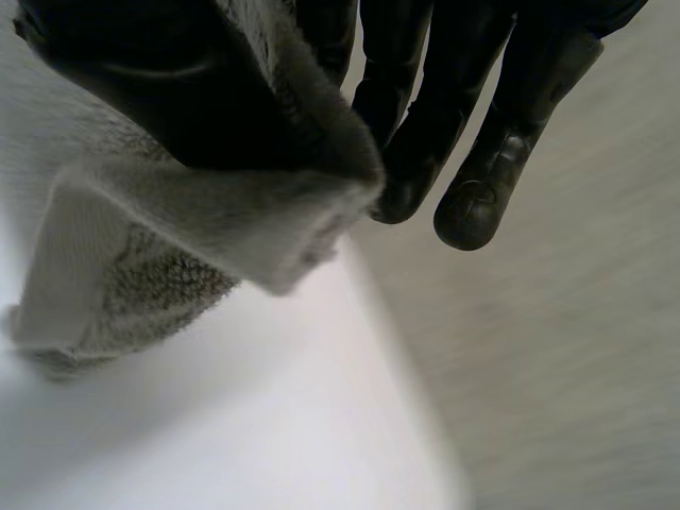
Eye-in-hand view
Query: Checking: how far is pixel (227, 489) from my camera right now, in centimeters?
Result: around 33.6 cm
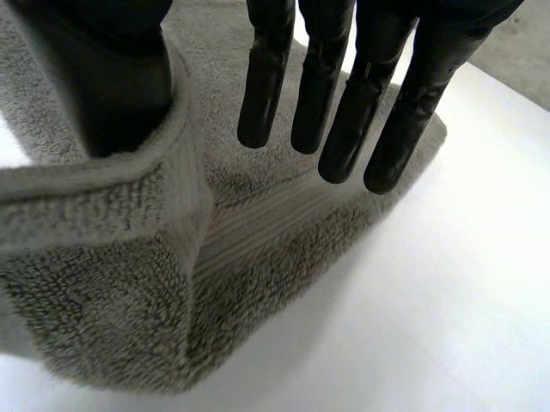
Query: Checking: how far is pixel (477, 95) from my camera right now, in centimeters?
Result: around 48.6 cm
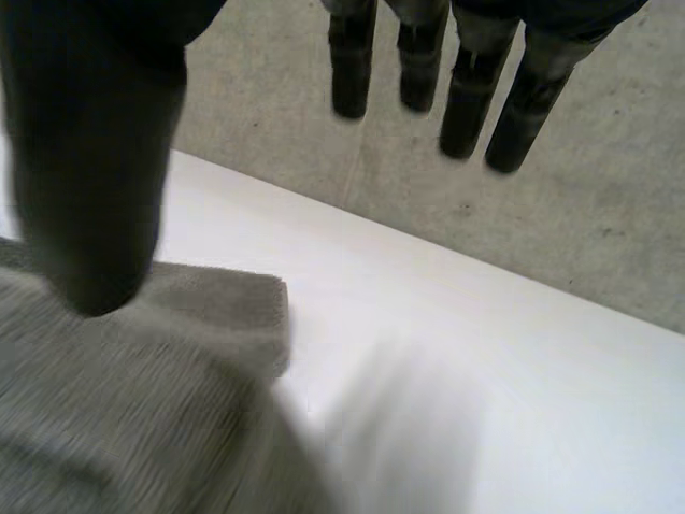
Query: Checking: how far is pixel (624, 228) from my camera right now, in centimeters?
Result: around 59.9 cm
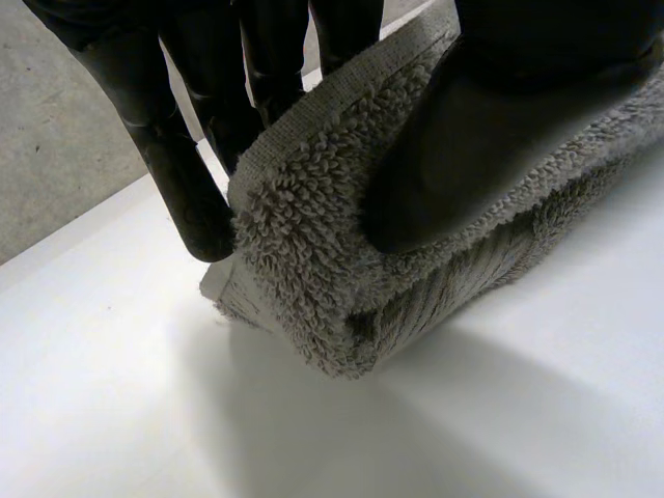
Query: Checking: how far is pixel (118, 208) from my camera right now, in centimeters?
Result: around 53.4 cm
